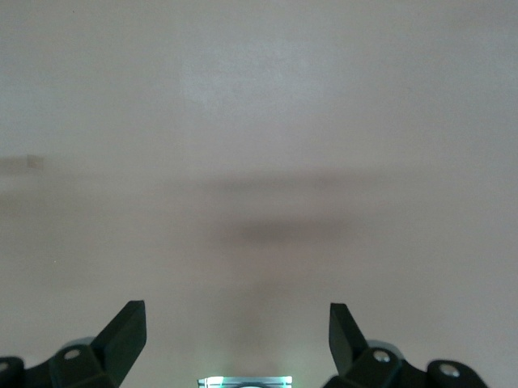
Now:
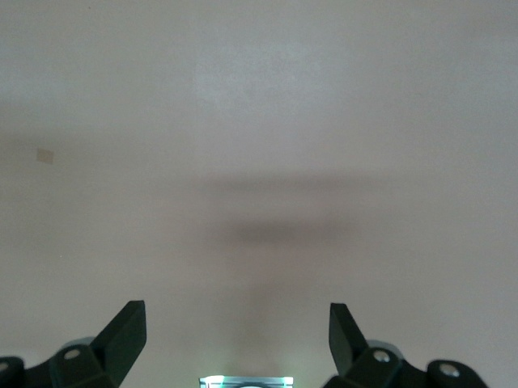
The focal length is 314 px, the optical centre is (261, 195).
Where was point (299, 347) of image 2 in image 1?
[297, 346]
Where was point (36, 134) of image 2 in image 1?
[25, 140]
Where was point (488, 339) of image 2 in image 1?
[486, 333]
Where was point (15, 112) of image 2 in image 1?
[4, 119]
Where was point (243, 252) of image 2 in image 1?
[236, 252]
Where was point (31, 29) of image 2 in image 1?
[16, 35]
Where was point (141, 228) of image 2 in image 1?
[133, 231]
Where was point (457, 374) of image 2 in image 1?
on the gripper
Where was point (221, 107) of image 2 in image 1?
[209, 108]
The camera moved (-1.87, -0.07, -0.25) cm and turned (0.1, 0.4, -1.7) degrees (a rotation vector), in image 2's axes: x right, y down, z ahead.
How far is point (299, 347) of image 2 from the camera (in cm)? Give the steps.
Match in image 1: (297, 346)
Lens distortion: small
Corrected for the turn = (297, 346) rotated by (-0.1, -0.4, 1.7) degrees = (290, 348)
Parallax in x = 290 - 299 = -9 px, too small to triangulate
Depth ≈ 61.8 cm
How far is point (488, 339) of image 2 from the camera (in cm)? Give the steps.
Match in image 1: (486, 333)
Lens distortion: small
Corrected for the turn = (486, 333) rotated by (-0.1, -0.4, 1.7) degrees = (479, 340)
Parallax in x = 479 - 488 = -9 px, too small to triangulate
Depth ≈ 59.7 cm
